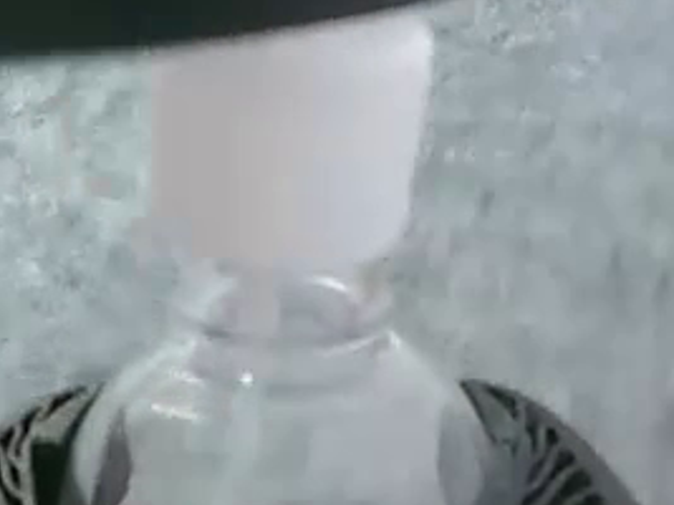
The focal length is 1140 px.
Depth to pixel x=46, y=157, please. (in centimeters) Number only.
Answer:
27.4
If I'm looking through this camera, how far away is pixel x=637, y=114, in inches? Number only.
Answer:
12.2
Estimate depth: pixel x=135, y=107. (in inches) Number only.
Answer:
11.3
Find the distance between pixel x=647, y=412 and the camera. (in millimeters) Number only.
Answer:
255
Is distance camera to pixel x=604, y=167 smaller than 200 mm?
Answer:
no
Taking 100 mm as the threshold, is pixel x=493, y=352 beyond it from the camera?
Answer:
yes
